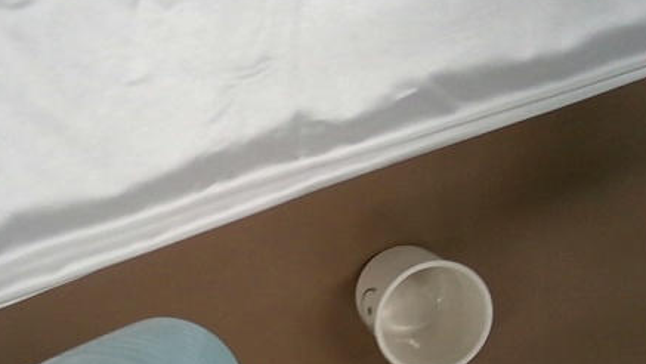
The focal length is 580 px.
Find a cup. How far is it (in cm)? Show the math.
Location: (425, 307)
Endpoints: (356, 286), (485, 340)
Apparent span = √((485 - 356)² + (340 - 286)²) = 140 px
Physical span ≈ 11.3 cm
Depth = focal length · physical span / apparent span = 580 · 11.3 / 140 = 46.8 cm
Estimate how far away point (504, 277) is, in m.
0.534
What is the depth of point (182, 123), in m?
0.470
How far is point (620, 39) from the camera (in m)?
0.486
